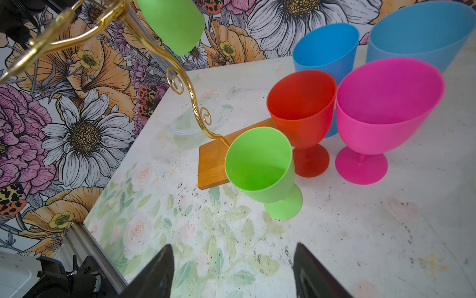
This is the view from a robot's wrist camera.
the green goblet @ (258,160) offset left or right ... 0.042 metres to the right
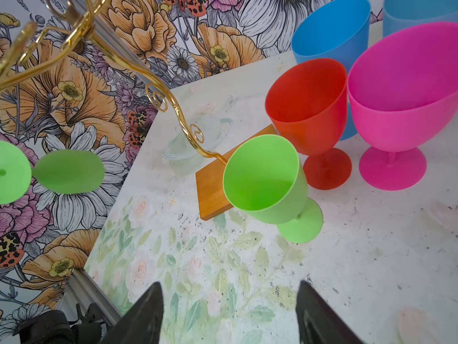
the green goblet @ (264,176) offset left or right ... 0.049 metres to the right
